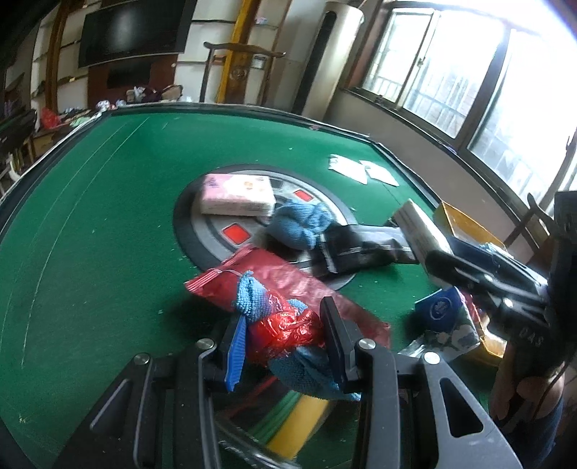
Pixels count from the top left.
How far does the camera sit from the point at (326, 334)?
9.6cm.

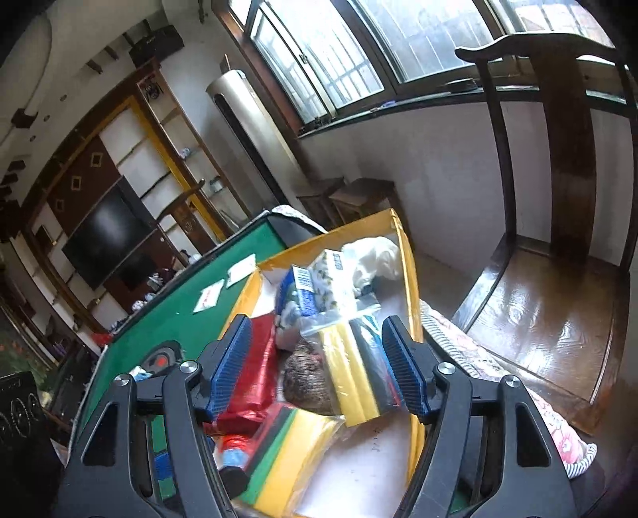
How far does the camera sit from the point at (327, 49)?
110.1cm.

